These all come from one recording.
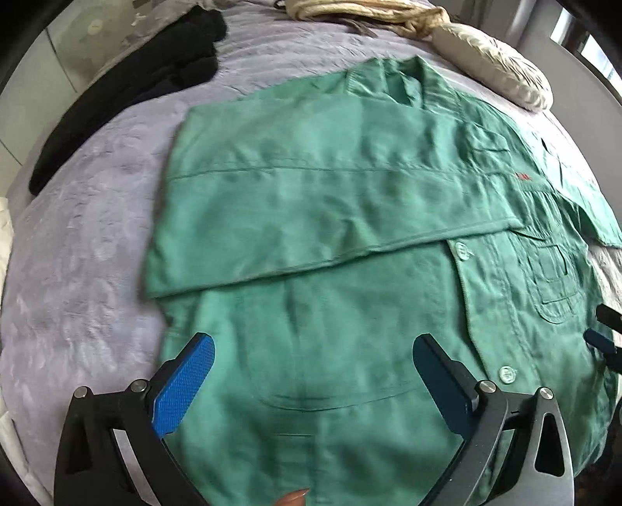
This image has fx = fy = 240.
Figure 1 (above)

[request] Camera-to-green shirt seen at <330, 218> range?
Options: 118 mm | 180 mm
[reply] 180 mm
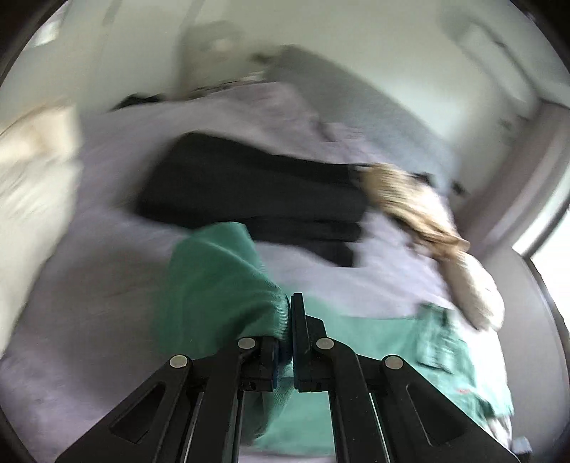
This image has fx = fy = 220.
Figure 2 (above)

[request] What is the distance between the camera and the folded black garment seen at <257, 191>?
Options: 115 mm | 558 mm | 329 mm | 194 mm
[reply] 329 mm
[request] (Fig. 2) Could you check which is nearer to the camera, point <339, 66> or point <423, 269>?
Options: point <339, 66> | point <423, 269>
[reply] point <423, 269>
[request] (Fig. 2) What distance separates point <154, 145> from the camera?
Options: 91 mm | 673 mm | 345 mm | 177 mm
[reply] 345 mm
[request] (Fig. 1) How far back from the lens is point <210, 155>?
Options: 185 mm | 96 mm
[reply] 185 mm
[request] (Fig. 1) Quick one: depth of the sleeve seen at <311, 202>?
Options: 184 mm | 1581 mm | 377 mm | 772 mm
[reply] 184 mm
